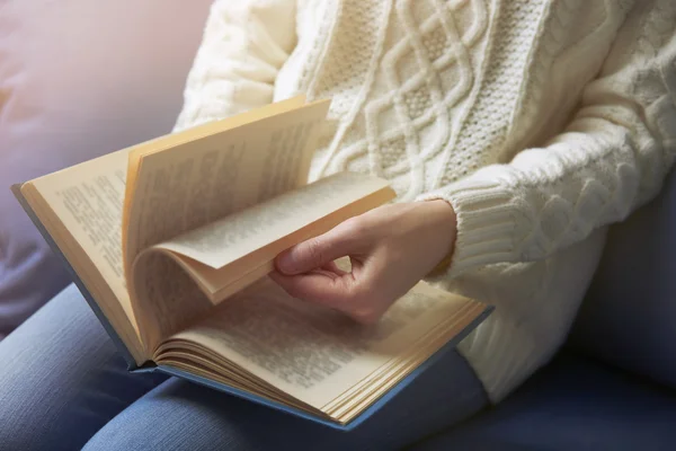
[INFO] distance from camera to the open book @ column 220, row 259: 66 cm
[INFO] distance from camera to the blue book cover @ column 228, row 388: 68 cm
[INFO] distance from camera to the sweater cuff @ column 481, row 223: 77 cm
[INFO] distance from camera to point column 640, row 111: 86 cm
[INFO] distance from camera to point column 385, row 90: 89 cm
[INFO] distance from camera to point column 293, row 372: 69 cm
